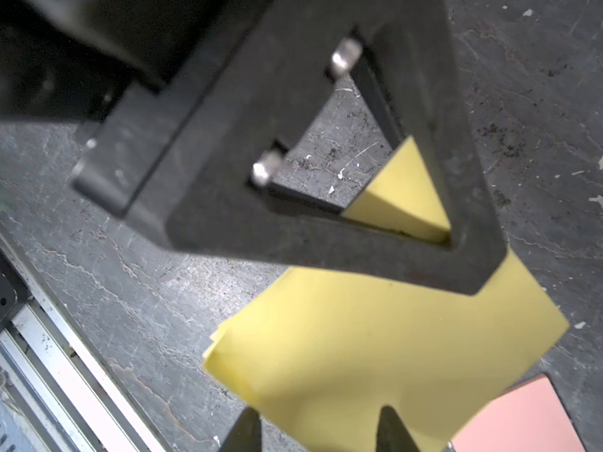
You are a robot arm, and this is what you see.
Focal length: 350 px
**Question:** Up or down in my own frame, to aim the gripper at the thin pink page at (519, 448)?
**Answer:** Down.

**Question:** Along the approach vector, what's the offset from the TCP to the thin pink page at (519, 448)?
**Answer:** 9.1 centimetres.

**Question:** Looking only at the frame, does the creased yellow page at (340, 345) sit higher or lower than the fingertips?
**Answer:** Higher.

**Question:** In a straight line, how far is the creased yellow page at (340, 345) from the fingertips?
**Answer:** 2.1 centimetres.

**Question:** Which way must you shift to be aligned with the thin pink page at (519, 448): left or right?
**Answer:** Right.

